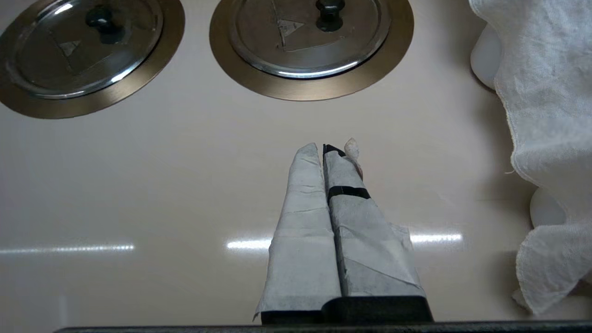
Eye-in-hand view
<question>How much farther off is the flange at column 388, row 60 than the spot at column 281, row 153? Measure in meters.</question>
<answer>0.060 metres</answer>
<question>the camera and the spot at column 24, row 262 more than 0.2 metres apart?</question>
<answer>yep</answer>
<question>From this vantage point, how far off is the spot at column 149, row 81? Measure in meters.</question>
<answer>0.406 metres</answer>
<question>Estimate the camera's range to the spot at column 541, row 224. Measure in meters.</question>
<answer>0.283 metres</answer>
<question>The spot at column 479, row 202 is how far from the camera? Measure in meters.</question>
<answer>0.315 metres</answer>
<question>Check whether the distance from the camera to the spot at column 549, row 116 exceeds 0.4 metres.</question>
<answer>nope</answer>
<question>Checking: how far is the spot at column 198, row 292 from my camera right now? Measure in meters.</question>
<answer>0.288 metres</answer>
